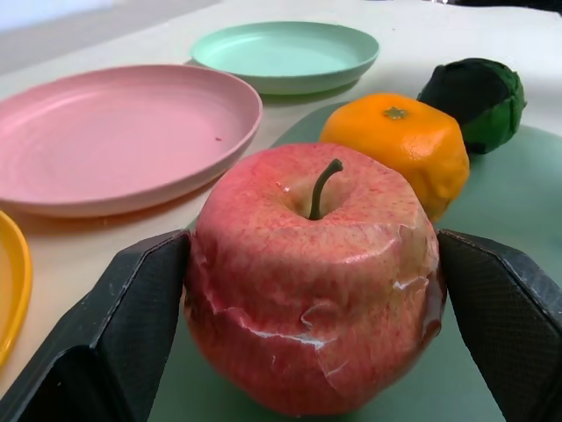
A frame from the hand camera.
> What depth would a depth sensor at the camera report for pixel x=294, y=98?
The camera is separated from pixel x=294, y=98 by 0.307 m.
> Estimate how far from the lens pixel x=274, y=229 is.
The distance between the lens and pixel x=274, y=229 is 0.077 m.
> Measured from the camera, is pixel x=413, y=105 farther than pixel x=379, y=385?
yes
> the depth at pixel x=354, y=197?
Relative to the camera, pixel x=354, y=197 sits at a depth of 0.088 m.
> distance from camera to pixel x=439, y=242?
The picture puts pixel x=439, y=242 at a depth of 0.095 m.
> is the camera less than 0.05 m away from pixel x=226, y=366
no
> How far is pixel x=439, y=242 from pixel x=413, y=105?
As the crow flies, pixel x=439, y=242 to pixel x=413, y=105 is 0.086 m.
